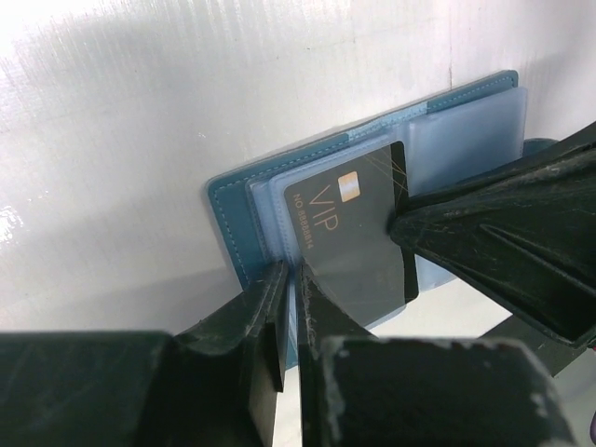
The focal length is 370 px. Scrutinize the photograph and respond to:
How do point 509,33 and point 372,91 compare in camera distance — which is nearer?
point 372,91

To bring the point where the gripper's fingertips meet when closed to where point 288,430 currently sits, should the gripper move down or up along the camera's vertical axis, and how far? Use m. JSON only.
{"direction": "down", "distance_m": 0.099}

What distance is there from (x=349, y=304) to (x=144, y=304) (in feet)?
0.293

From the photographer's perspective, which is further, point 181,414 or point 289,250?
point 289,250

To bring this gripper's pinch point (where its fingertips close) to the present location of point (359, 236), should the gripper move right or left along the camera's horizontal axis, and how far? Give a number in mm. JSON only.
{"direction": "right", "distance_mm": 30}

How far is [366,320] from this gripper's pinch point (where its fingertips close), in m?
0.057

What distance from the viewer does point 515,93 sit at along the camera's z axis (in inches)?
6.63

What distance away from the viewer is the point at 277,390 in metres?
0.117

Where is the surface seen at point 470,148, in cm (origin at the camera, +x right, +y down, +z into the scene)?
(7.9, -3.7, 16.9)

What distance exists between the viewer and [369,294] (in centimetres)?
17.6

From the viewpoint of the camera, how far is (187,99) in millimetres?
114

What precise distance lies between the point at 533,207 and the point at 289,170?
0.089 meters

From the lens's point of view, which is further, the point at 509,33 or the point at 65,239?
the point at 509,33

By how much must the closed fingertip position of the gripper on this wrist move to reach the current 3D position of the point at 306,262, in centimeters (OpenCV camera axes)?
(0.7, -0.2, 0.2)

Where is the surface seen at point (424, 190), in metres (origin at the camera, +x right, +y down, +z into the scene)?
(0.056, -0.017, 0.166)

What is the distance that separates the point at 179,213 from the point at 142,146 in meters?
0.025

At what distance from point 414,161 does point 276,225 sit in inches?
2.65

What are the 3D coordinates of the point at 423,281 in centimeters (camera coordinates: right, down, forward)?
(6.4, 2.9, 19.2)

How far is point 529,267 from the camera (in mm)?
136

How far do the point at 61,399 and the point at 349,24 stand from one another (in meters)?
0.136

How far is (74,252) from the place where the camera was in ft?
0.378

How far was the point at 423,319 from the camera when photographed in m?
0.224

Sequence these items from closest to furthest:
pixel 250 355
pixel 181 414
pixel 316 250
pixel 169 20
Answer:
pixel 181 414 → pixel 250 355 → pixel 169 20 → pixel 316 250

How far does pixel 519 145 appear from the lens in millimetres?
183

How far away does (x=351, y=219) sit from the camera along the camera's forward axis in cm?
15.3

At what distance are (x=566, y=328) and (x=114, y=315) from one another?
16.5cm

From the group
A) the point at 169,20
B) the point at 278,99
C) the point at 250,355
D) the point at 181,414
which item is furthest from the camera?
the point at 278,99
